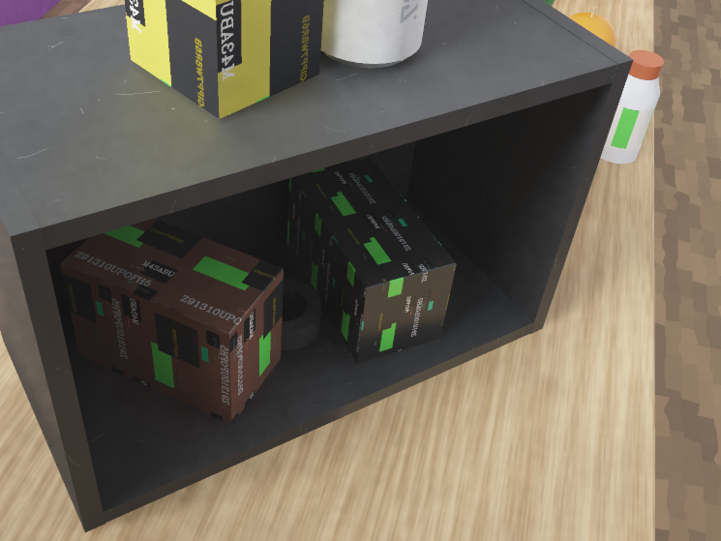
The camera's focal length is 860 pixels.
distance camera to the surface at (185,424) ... 0.532 m
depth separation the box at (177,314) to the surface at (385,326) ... 0.079 m
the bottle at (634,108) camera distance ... 0.765 m
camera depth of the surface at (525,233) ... 0.600 m
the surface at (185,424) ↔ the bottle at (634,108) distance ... 0.486 m
